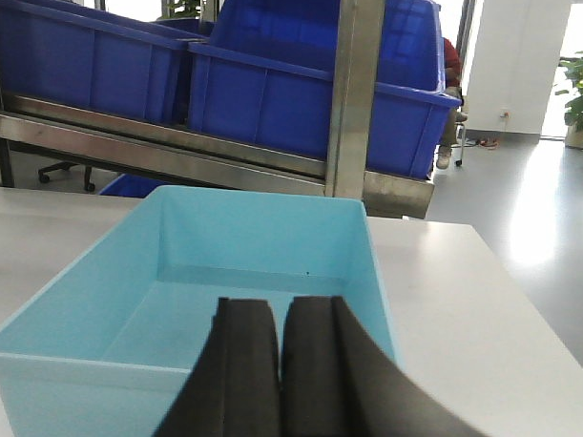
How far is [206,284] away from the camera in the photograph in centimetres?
54.4

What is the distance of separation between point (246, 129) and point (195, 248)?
0.307m

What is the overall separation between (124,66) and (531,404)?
2.434 ft

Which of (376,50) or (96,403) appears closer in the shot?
(96,403)

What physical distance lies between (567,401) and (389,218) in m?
0.404

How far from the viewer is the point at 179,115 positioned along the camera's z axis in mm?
840

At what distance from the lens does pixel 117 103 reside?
81.0cm

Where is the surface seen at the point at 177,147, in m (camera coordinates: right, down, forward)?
(-0.196, -0.123, 0.810)

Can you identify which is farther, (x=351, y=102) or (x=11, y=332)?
(x=351, y=102)

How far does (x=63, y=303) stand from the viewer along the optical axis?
14.00 inches

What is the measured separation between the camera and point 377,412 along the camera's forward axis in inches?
2.78

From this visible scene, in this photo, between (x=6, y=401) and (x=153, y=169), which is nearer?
(x=6, y=401)

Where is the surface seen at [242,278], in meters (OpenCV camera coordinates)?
(-0.058, 0.071, 0.564)

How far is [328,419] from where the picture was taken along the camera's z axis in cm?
7.7

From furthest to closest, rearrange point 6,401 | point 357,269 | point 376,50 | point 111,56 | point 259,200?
1. point 111,56
2. point 376,50
3. point 259,200
4. point 357,269
5. point 6,401

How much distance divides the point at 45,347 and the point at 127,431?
0.091m

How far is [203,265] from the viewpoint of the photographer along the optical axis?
57.5 cm

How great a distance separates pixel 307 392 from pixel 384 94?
0.729 metres

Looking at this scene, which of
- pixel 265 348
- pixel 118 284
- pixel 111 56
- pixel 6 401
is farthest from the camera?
pixel 111 56

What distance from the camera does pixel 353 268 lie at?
0.524 metres

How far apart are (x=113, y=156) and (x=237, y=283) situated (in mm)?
393

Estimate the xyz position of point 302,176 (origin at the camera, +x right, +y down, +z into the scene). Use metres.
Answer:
(0.019, -0.069, 0.784)

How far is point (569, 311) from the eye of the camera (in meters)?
2.050
